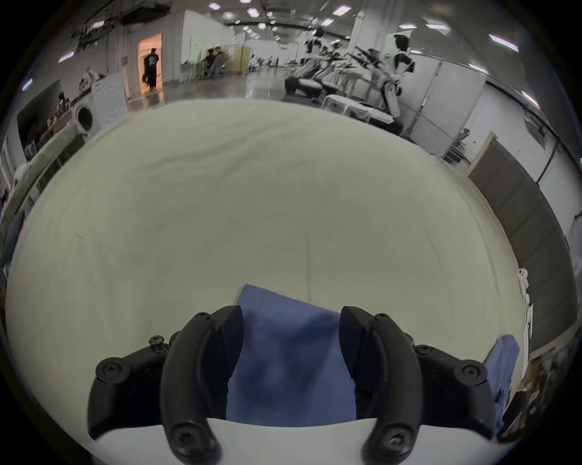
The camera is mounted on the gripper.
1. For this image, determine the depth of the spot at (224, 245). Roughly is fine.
15 centimetres from the camera.
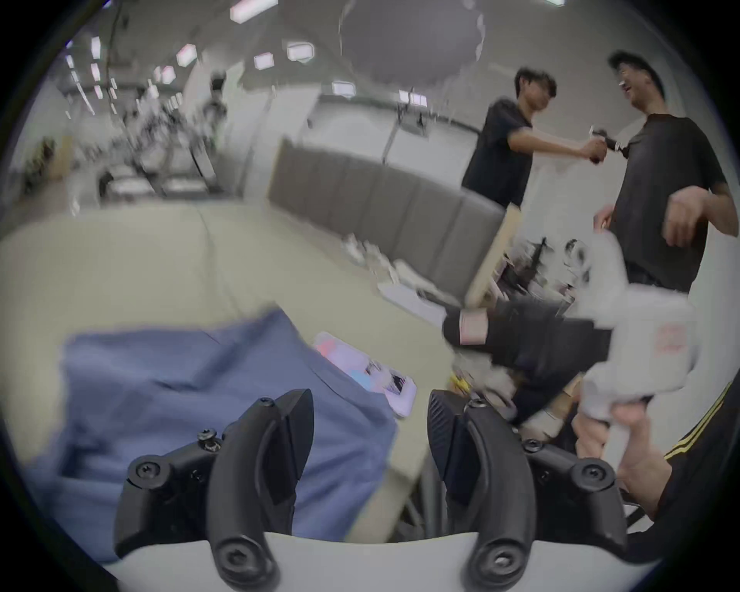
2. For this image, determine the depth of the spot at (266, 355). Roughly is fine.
24 centimetres from the camera.
